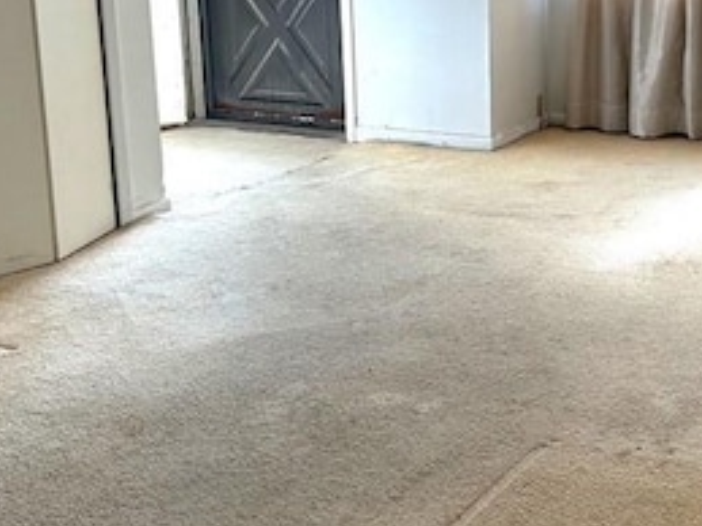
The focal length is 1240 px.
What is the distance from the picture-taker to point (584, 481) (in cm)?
258

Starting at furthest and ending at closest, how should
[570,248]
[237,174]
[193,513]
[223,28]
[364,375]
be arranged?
[223,28]
[237,174]
[570,248]
[364,375]
[193,513]

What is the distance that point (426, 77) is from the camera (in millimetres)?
5590

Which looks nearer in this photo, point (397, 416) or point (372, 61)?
point (397, 416)

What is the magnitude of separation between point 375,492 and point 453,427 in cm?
33

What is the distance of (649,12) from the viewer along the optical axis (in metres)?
5.42

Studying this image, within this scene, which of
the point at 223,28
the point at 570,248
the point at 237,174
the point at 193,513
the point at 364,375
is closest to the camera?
the point at 193,513

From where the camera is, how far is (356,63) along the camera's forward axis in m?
5.78

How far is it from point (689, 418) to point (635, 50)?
3.03 meters

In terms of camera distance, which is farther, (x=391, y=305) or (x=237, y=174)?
(x=237, y=174)

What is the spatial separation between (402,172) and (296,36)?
50.3 inches

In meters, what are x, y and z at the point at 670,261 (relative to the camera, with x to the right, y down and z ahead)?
(1.01, 0.00, 3.88)

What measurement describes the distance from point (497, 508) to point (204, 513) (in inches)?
22.7

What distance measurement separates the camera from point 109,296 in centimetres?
384

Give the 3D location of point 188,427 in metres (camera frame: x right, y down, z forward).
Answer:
(-0.36, 0.37, 2.97)

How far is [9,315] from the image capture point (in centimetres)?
373

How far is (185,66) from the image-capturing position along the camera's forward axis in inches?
255

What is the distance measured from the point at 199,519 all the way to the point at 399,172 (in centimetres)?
281

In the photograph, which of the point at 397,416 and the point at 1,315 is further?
the point at 1,315

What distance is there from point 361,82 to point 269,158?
0.60 meters

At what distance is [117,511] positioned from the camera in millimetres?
2620

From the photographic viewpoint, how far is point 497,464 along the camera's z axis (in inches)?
105

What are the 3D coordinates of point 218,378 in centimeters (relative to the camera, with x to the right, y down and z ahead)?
(-32, 28, 322)
